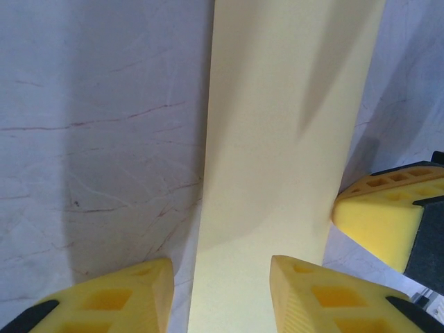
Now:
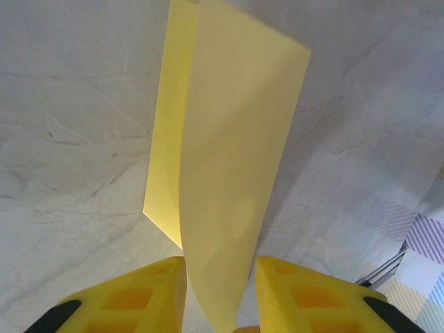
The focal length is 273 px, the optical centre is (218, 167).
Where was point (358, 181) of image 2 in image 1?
hidden
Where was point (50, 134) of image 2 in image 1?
[76, 203]
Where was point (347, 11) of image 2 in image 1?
out of view
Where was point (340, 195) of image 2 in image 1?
hidden
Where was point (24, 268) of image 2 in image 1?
out of view
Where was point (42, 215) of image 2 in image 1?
hidden
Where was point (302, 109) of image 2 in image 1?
[367, 120]
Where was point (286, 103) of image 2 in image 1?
[352, 116]
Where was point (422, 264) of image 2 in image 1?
out of view
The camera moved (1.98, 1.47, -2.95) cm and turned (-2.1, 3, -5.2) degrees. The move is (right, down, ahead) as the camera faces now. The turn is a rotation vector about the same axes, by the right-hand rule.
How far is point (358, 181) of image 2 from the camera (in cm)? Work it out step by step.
Same point in image 1: hidden, so can't triangulate
Estimated depth: about 29.3 cm
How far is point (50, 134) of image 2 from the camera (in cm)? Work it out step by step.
Same point in image 1: (76, 203)
Lens distortion: small
Without the rotation = (76, 203) rotated by (2.1, -3, 5.2) degrees = (56, 180)
Parallax in y = 180 - 134 = 46 px
Pixels from centre = 180 - 167 = 13 px
Depth = (focal length * move down - pixels from centre * move ahead) / parallax = (273 * 1.47 - 13 * (-2.95)) / 46 = (401.31 - (-38.35)) / 46 = 439.66 / 46 = 9.6 cm
